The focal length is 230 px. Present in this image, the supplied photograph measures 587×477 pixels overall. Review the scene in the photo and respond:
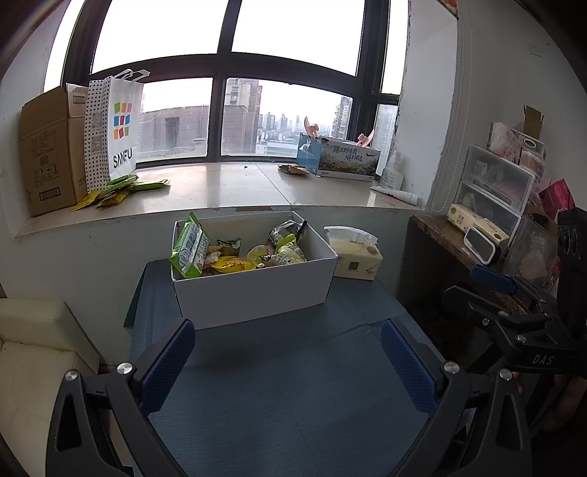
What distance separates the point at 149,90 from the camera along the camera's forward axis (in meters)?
0.643

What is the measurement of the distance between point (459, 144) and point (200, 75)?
1079 millimetres

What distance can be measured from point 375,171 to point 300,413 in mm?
990

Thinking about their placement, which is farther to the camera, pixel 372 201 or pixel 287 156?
pixel 287 156

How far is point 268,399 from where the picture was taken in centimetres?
28.3

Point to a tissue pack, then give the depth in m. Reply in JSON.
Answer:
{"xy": [354, 257], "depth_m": 0.514}

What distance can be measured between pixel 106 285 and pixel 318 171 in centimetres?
85.0

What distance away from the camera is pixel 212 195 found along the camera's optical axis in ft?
1.865

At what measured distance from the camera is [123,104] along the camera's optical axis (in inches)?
19.86

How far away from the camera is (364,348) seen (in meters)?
0.380

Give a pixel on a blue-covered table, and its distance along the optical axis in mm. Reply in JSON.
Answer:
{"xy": [279, 396], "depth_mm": 289}

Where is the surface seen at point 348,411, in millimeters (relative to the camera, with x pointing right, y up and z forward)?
(90, -239, 275)

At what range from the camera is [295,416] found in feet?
0.866

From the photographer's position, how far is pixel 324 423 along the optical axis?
0.840ft

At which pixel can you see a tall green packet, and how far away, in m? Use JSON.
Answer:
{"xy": [189, 248], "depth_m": 0.368}

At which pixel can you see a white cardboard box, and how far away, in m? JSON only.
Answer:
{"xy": [257, 290], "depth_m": 0.370}

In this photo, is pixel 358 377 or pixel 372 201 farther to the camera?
pixel 372 201

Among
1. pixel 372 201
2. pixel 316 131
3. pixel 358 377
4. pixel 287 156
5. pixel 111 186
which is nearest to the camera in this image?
pixel 358 377

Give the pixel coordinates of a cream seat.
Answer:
(37, 352)

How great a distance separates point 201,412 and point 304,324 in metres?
0.246

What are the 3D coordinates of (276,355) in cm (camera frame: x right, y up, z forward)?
(-2.2, -17.0, 35.2)

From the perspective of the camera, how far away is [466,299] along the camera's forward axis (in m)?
0.119
